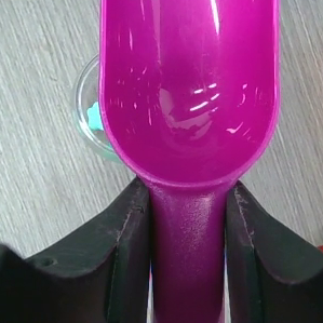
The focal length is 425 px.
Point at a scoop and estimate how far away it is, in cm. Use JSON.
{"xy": [188, 31], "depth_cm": 15.3}
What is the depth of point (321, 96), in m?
0.37
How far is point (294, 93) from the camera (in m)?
0.37
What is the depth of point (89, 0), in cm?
33.8
